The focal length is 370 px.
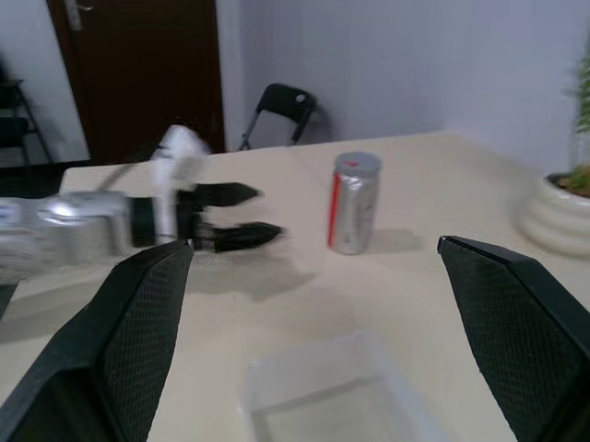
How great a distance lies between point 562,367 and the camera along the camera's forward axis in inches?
2.31

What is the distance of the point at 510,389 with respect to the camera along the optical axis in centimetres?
7.1

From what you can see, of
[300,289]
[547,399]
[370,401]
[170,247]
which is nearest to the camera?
[547,399]

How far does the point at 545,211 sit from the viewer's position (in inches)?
18.51

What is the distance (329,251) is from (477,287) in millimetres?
374

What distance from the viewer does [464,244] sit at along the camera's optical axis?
91 mm

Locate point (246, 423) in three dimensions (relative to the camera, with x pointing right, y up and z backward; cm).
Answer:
(-2.8, -15.1, -26.1)

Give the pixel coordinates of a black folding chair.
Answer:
[281,110]

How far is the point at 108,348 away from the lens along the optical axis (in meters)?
0.06

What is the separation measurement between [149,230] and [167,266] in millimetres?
262

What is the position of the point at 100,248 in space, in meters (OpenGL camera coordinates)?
(-0.161, -0.029, -0.317)

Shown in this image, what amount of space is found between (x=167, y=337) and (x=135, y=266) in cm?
1.9

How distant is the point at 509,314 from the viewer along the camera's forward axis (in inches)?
2.80

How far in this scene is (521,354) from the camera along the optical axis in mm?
68

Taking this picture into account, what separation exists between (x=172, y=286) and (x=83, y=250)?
268 mm

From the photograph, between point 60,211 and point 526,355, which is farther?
point 60,211

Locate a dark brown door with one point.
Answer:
(139, 75)

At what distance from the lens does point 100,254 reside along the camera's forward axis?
32.0 cm

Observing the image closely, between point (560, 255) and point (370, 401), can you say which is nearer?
point (370, 401)
